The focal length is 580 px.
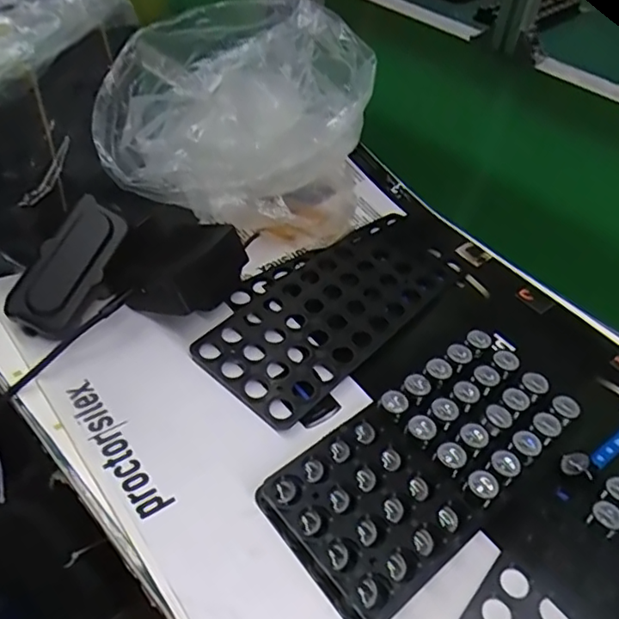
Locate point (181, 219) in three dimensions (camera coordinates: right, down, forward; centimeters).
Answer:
(-10.7, -7.5, 48.9)

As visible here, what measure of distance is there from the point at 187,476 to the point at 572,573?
0.761ft

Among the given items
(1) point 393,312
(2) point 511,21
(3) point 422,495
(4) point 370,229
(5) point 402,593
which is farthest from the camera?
(2) point 511,21

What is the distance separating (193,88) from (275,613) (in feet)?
1.391

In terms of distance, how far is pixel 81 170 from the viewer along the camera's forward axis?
1.563ft

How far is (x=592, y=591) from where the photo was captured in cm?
32.4

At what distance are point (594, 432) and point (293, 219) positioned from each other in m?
0.269

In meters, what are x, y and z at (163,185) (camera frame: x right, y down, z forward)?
(-0.105, -0.090, 0.423)

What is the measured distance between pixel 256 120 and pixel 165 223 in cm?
11.3

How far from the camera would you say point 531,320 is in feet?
1.584

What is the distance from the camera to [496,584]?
33.1cm

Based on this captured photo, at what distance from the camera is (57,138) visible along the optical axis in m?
0.443

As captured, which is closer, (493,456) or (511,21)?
(493,456)

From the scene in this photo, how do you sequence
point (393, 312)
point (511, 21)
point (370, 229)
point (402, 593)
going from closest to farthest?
point (402, 593)
point (393, 312)
point (370, 229)
point (511, 21)

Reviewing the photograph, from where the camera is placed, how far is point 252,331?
1.461 ft

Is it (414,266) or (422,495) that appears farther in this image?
(414,266)

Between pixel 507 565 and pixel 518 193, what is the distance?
0.748 m

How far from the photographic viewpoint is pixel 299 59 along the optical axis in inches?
18.19

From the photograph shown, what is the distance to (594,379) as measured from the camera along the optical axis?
0.440 meters

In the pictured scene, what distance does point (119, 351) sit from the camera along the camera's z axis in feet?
1.395

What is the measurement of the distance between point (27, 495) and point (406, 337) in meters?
0.309

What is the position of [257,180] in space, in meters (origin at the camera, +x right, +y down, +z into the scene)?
(-0.039, -0.098, 0.444)

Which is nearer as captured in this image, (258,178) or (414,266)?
(258,178)
